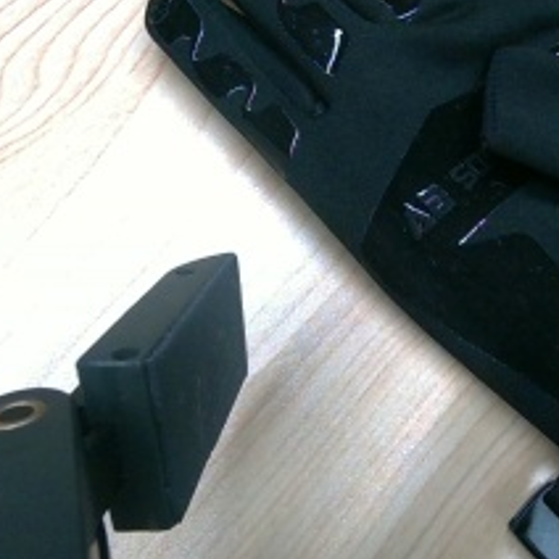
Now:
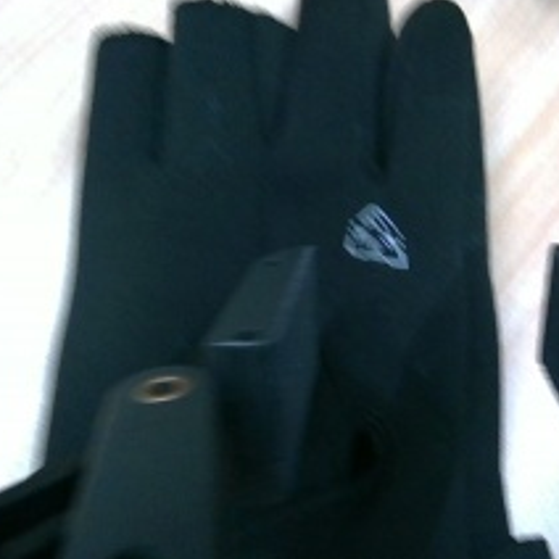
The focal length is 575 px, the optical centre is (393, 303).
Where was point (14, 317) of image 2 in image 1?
[85, 237]
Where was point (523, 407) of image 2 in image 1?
out of view
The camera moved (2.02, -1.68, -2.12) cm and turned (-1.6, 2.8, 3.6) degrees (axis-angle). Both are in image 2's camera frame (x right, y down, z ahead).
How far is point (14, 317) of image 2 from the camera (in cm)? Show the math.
Same point in image 1: (85, 237)
Lens distortion: small
Without the rotation = (85, 237) rotated by (1.6, -2.8, -3.6) degrees = (43, 240)
Parallax in y = 240 - 317 = -77 px
Pixels from centre = 240 - 303 = -63 px
Depth = (focal length × move down - pixels from centre × move ahead) / parallax = (575 × (-1.68) - (-63) × (-2.12)) / (-77) = (-966 - 133.56) / (-77) = -1099.56 / (-77) = 14.3 cm
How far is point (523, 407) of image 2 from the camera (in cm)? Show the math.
Same point in image 1: out of view, so can't triangulate
Estimated depth ≈ 15.0 cm
